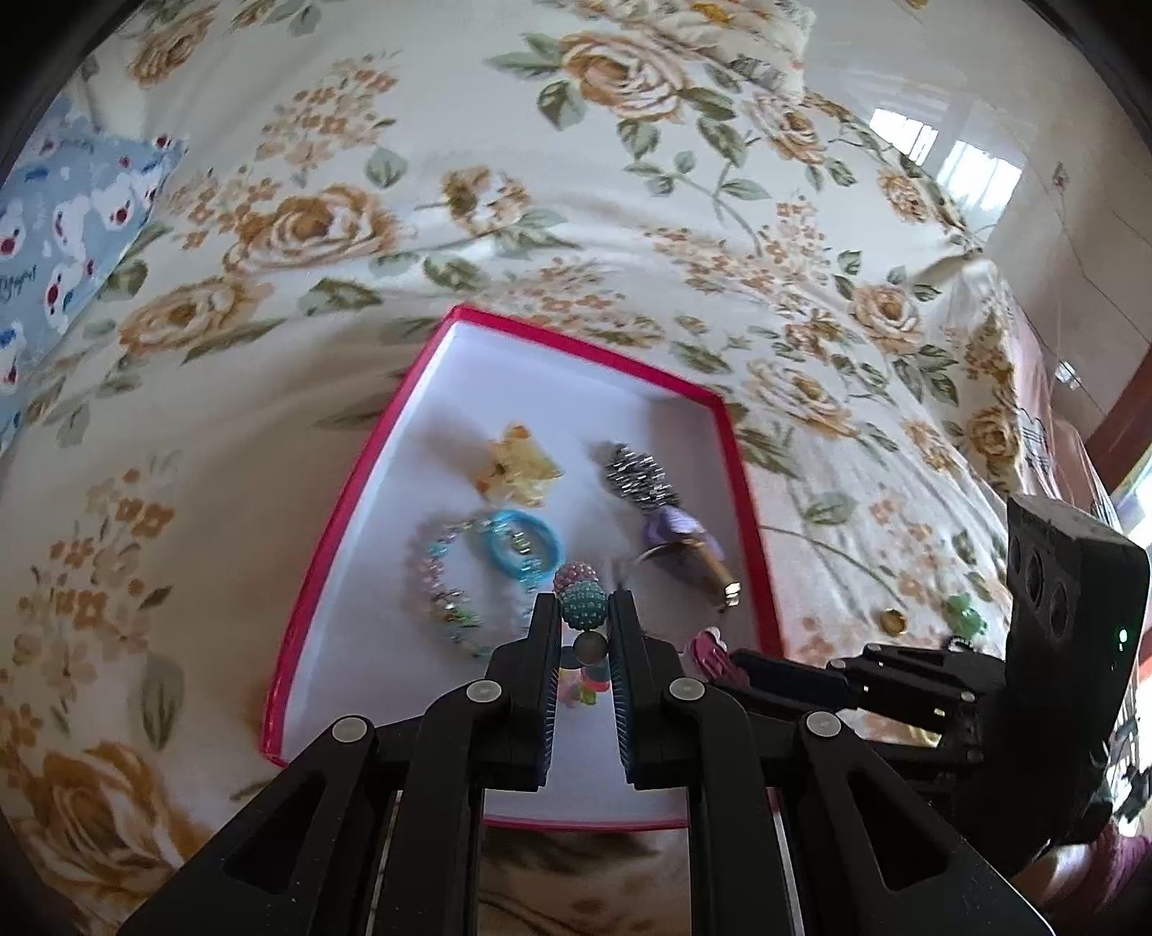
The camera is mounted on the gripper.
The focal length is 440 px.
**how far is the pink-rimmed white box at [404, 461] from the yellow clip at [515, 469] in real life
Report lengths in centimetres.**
6.1 cm.

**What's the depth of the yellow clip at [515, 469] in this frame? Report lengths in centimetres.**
21.8 cm.

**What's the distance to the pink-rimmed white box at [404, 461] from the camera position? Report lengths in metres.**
0.221 m.

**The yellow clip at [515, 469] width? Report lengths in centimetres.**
4.0 cm.

